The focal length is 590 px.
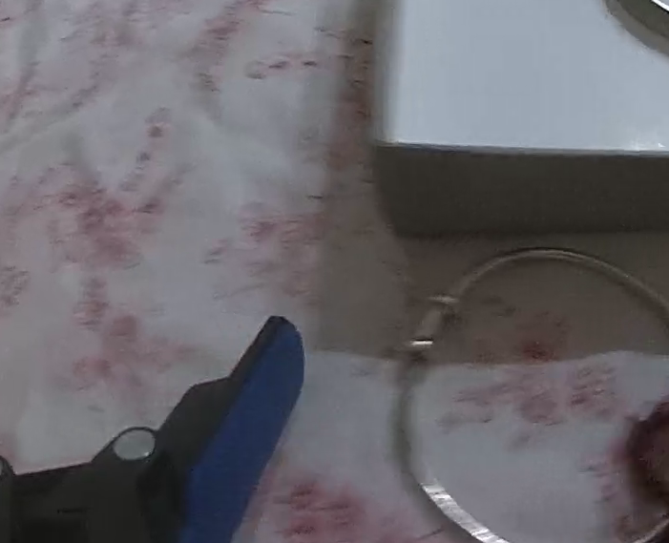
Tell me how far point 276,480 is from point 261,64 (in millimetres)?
122

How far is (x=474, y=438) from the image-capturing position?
0.384ft

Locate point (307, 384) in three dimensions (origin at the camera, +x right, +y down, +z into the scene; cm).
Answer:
(-0.7, 2.5, 12.9)

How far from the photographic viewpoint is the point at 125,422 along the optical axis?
5.23 inches

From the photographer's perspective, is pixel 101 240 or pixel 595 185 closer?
pixel 595 185

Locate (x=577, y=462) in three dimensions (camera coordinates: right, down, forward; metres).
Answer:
(0.047, 0.041, 0.110)

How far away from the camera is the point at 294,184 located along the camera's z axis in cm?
15.3

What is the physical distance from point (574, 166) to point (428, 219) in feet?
0.12

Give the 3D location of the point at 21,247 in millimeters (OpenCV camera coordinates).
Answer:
(-97, -3, 162)

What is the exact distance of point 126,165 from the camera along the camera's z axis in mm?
168

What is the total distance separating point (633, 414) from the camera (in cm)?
11.1

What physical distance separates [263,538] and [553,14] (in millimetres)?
170

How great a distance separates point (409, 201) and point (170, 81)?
0.10 m

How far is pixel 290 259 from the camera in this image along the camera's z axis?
14.4 centimetres

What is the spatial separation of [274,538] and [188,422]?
4.1 centimetres

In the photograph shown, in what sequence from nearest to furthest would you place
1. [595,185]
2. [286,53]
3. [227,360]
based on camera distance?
[595,185], [227,360], [286,53]

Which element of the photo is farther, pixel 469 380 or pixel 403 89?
pixel 403 89

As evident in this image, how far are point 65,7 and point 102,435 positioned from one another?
0.18 meters

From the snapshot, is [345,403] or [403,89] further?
[403,89]

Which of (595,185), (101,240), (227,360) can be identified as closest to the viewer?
(595,185)

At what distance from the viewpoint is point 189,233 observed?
153mm

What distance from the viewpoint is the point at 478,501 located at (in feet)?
0.36

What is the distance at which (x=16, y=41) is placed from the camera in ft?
0.70
